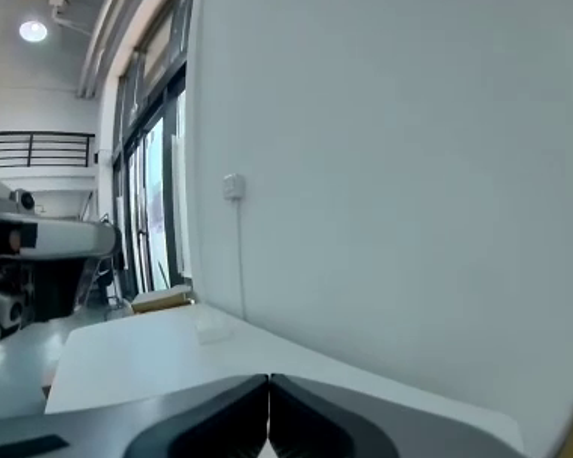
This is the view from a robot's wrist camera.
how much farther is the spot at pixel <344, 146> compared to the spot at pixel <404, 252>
10 cm.
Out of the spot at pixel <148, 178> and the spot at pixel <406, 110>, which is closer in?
The closer one is the spot at pixel <406, 110>.
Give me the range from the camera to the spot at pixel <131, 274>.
295 cm.
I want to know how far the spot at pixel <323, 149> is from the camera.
I'd estimate 62 cm.
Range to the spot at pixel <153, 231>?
Approximately 230 cm.
